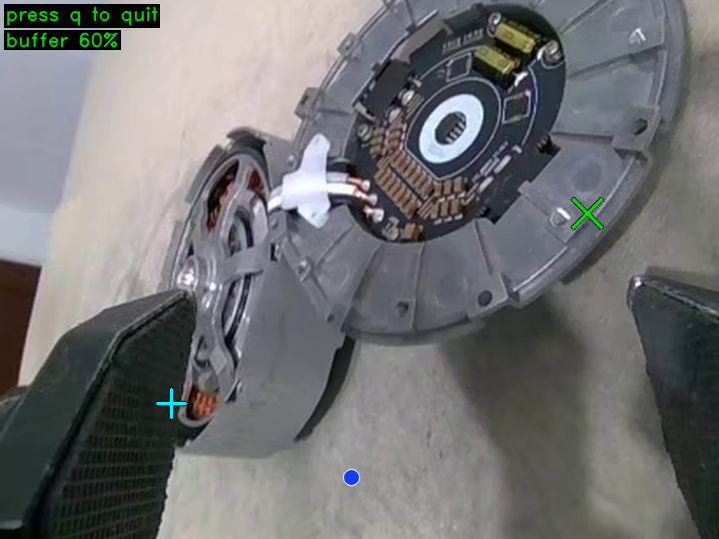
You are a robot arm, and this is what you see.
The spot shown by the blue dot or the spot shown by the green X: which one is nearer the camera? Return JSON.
{"result": "spot shown by the green X"}
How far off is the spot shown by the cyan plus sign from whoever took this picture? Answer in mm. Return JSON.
{"result_mm": 94}
